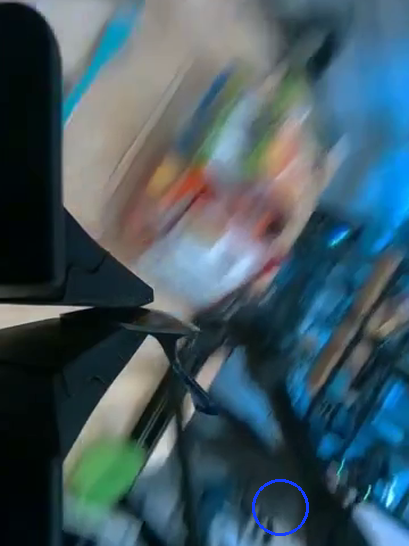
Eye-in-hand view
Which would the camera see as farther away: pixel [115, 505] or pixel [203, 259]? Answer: pixel [115, 505]
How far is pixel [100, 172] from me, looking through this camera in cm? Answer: ~36.9 centimeters
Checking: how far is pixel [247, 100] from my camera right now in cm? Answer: ~36.1 centimeters
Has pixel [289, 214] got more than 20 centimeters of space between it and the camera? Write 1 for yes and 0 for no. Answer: 1
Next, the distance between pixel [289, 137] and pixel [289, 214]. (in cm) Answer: ~8.8 centimeters
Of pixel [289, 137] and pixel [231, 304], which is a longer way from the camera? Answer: pixel [231, 304]
